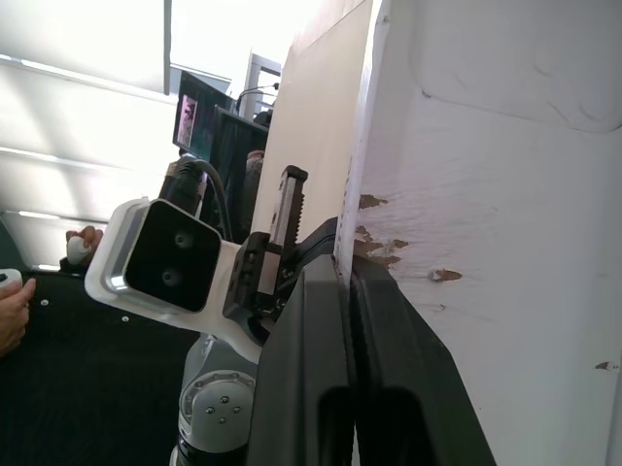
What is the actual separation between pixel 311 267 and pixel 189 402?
0.656 ft

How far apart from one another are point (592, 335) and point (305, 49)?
0.574 metres

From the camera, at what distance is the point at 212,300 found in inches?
6.79

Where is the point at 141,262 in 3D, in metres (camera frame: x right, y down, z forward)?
(-0.066, 0.012, 0.152)

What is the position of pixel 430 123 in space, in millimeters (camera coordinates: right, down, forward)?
(37, -33, 114)

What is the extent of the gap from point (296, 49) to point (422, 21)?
23.20 inches

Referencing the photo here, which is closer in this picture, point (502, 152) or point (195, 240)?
point (502, 152)

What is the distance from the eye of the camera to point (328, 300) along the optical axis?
0.070m

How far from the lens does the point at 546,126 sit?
0.128 meters

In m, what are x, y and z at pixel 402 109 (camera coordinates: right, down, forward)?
(0.029, -0.037, 0.113)

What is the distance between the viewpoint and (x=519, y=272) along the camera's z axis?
0.414 feet

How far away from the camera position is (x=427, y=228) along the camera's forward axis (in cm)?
11.6

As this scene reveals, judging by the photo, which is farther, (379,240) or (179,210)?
(179,210)

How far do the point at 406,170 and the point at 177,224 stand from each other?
4.05 inches

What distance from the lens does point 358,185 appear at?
8.9 cm

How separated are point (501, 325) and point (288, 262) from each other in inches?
3.67

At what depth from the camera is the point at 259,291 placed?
16.3cm

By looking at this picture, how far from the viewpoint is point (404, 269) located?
114 millimetres

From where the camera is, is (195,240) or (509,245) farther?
(195,240)

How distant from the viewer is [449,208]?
0.118 meters

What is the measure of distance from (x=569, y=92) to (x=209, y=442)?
264mm
